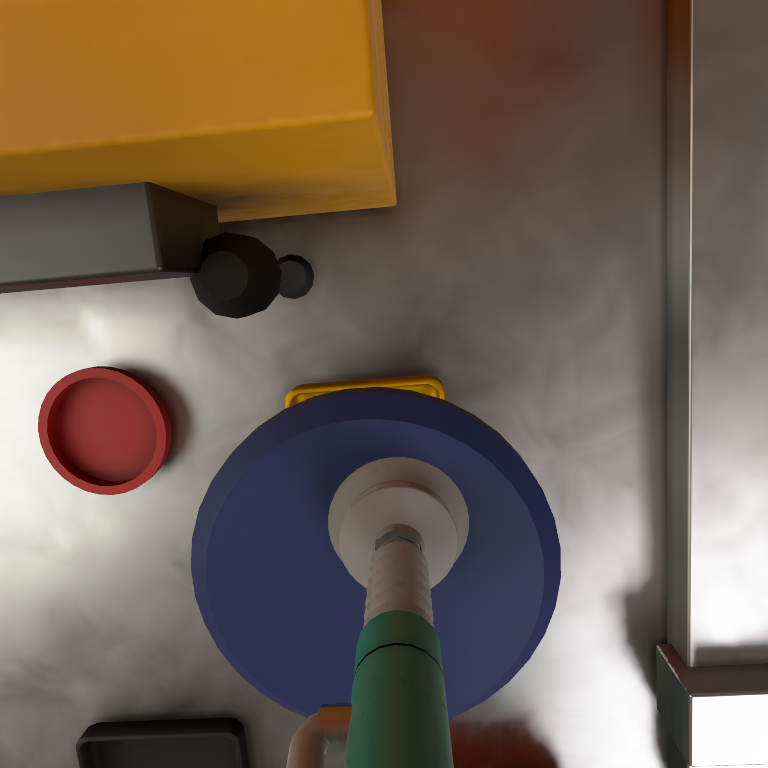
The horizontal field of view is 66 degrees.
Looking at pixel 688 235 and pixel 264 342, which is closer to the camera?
pixel 688 235

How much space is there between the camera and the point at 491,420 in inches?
14.92

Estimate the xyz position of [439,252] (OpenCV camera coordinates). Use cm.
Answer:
(3.4, -8.1, 36.2)

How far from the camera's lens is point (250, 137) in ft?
0.500

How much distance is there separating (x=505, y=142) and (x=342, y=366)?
6.61 inches

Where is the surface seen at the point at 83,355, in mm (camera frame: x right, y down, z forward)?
(-198, -19, 385)

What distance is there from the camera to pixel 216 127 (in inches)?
5.72

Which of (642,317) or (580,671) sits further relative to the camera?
(580,671)

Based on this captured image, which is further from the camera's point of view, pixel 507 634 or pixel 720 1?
pixel 720 1

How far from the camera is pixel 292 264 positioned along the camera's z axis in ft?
1.190

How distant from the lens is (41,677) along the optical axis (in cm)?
43.0

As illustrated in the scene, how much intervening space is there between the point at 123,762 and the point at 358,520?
15.87 inches

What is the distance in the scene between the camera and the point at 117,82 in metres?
0.144

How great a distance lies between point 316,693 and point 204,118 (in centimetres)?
18.1

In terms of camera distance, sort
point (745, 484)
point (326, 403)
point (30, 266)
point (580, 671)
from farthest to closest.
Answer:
point (580, 671) → point (745, 484) → point (30, 266) → point (326, 403)

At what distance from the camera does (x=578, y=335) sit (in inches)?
14.43

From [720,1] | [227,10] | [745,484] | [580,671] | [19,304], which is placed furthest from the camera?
[580,671]

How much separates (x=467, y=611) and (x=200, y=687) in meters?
0.318

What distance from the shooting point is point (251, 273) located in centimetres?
23.7

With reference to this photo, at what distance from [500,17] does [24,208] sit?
27.8 centimetres

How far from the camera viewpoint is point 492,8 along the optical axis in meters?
0.336

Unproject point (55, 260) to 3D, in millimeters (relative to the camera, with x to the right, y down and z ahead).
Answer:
(-114, -43, 203)

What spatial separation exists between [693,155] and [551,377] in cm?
14.5
